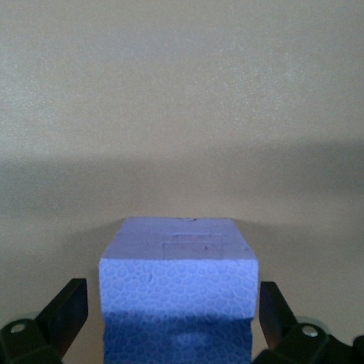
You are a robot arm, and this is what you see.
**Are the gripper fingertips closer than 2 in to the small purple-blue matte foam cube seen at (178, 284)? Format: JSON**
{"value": false}

